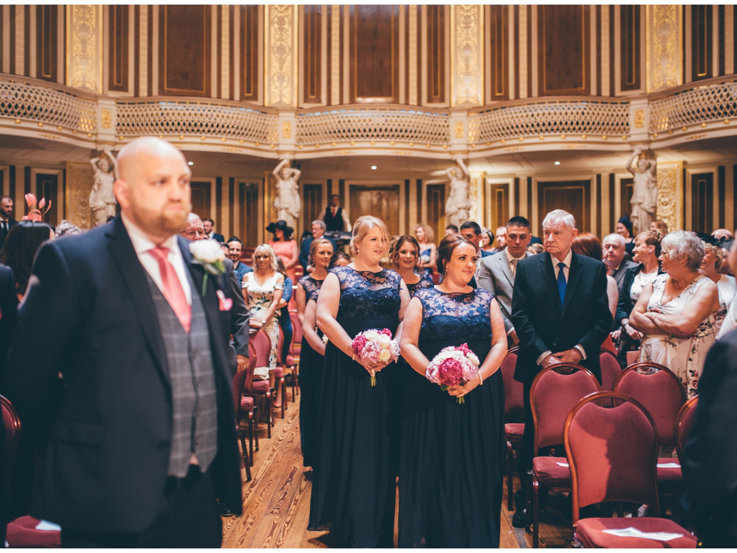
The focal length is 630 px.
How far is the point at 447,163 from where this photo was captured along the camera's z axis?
13.2 m

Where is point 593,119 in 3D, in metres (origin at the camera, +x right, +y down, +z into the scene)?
(4.21, -2.93, 11.58)

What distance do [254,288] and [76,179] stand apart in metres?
9.16

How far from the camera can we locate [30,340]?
1.48 meters

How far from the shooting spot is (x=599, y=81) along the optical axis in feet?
42.3

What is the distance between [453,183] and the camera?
12567 mm

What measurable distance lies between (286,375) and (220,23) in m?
9.91

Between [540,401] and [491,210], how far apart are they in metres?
11.4

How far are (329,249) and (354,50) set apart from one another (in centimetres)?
1020

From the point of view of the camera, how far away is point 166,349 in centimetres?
156

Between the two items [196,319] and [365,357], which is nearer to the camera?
[196,319]

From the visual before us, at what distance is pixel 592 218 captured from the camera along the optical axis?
13.5 metres

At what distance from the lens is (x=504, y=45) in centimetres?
1331

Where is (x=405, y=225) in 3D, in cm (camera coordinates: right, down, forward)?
(86, -119, 1468)

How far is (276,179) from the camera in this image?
14.0 m

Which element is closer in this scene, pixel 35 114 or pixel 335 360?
pixel 335 360

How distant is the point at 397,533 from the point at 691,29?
12.4 m

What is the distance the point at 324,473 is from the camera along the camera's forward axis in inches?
122

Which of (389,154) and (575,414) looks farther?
(389,154)

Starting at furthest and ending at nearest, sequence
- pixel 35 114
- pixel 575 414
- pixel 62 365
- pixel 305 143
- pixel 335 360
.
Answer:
pixel 305 143 → pixel 35 114 → pixel 335 360 → pixel 575 414 → pixel 62 365

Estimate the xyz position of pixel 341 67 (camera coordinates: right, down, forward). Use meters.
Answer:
(-0.58, -4.59, 13.80)

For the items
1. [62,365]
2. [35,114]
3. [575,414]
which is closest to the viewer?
[62,365]

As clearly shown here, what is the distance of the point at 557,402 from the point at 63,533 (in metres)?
2.33
